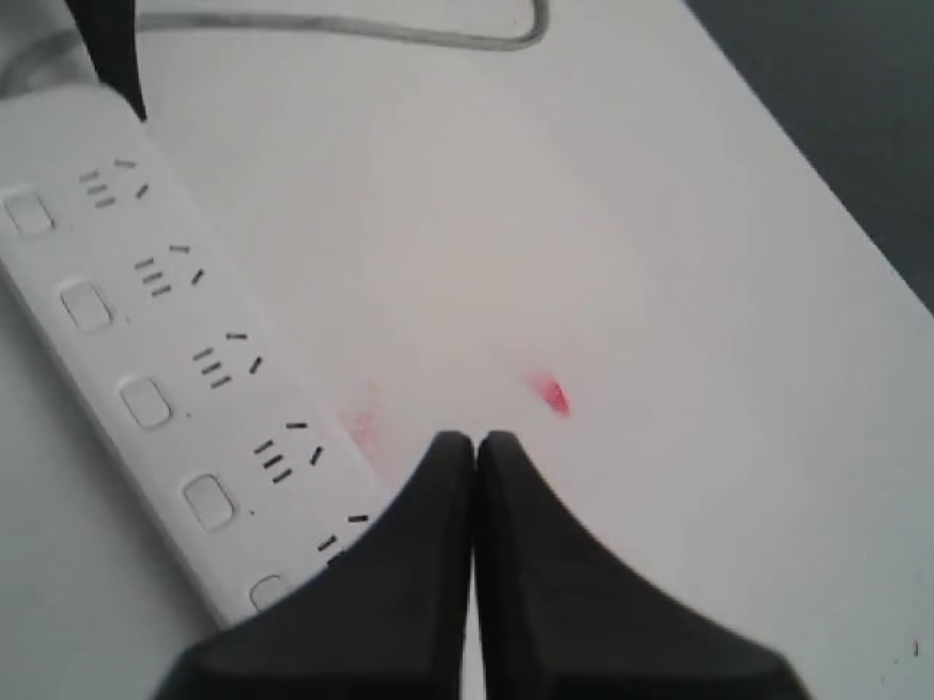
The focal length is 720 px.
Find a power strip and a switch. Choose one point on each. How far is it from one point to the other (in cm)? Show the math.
Power strip: at (254, 481), depth ~ 26.2 cm
Switch: at (206, 496), depth ~ 25.4 cm
Offset across the image ~ 1.5 cm
Depth offset = 26.2 - 25.4 = 0.8 cm
Distance = sqrt(offset across the image**2 + depth offset**2) = sqrt(1.5**2 + 0.8**2) = 1.7 cm
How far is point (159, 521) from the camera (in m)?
0.255
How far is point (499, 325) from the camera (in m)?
0.368
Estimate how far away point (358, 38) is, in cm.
41.0
